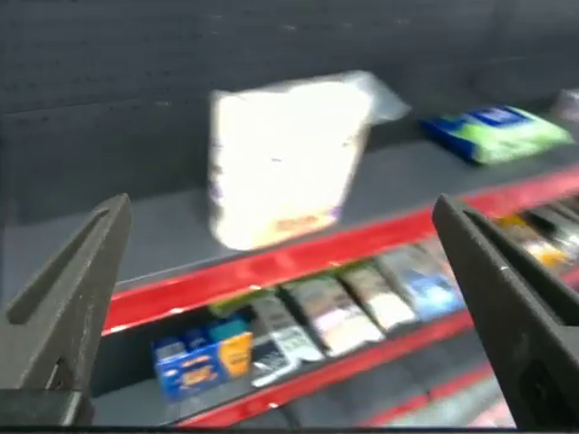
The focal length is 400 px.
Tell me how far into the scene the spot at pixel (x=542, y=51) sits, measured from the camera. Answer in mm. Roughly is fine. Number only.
984

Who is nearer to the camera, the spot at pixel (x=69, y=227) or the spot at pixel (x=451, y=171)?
spot at pixel (x=69, y=227)

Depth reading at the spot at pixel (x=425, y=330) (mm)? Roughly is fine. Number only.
885

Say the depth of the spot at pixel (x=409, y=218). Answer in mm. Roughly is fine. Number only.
532

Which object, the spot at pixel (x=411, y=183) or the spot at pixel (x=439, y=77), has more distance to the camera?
spot at pixel (x=439, y=77)

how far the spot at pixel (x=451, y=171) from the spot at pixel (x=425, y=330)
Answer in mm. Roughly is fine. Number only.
416

